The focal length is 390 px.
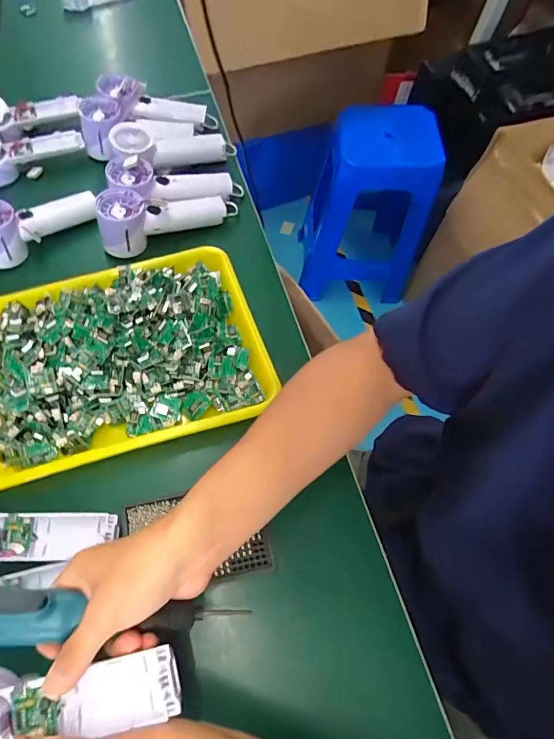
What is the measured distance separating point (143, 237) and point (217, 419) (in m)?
0.292

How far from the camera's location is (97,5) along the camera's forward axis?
85.6 centimetres

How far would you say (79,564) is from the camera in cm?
24.4

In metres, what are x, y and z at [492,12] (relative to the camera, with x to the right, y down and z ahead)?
(0.629, -1.083, 1.467)

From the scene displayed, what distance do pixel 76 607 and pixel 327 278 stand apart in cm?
127.8

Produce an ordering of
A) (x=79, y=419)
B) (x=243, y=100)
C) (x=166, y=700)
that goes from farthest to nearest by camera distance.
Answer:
(x=243, y=100)
(x=79, y=419)
(x=166, y=700)

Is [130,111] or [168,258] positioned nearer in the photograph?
[168,258]

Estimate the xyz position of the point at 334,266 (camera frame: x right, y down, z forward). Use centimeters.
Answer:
(16.3, -32.2, 137.1)

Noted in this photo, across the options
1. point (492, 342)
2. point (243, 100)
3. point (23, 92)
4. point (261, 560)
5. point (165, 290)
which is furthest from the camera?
point (243, 100)

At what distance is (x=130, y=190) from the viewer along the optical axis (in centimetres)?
51.0

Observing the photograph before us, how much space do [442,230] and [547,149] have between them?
0.246 m

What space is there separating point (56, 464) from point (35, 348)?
0.422ft

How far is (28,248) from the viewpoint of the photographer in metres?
0.509

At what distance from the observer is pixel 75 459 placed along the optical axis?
355 millimetres

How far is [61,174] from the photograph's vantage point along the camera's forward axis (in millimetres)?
615

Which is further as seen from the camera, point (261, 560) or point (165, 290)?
point (165, 290)

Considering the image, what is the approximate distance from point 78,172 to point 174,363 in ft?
1.454

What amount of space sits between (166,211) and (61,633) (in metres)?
0.496

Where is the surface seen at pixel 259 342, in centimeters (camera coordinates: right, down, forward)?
(-2.9, -2.6, 46.9)

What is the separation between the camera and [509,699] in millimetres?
287

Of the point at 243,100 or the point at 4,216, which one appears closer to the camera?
the point at 4,216

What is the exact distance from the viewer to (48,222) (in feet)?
1.709

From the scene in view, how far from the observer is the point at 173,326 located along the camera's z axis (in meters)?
0.428
